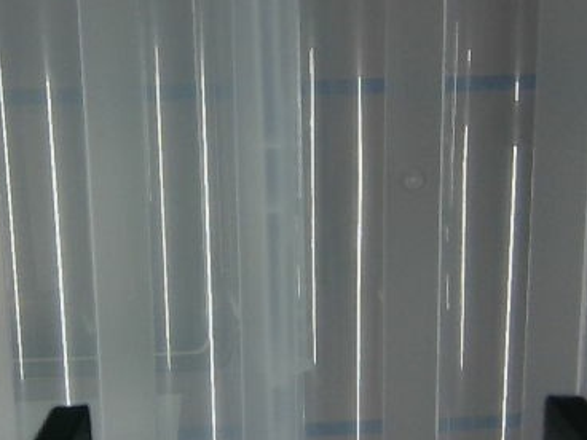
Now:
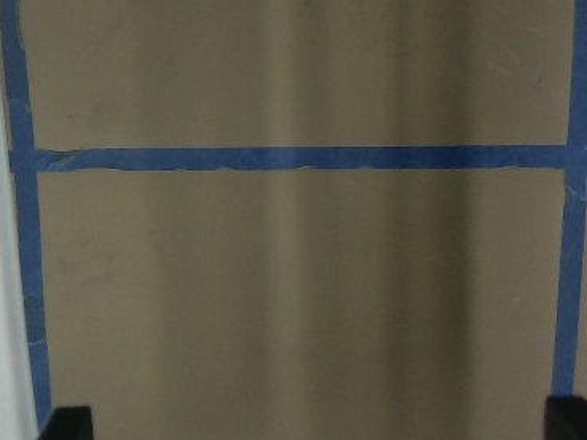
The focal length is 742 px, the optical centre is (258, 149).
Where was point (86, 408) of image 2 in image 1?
on the gripper
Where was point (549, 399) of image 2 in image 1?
on the gripper
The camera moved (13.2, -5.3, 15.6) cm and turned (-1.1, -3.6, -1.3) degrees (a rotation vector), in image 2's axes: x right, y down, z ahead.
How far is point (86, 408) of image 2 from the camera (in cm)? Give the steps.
In image 1: it moves with the camera, so can't triangulate
Estimated depth ≈ 14.2 cm
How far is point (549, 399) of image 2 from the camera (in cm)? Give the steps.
In image 1: it moves with the camera, so can't triangulate
Estimated depth ≈ 14.2 cm
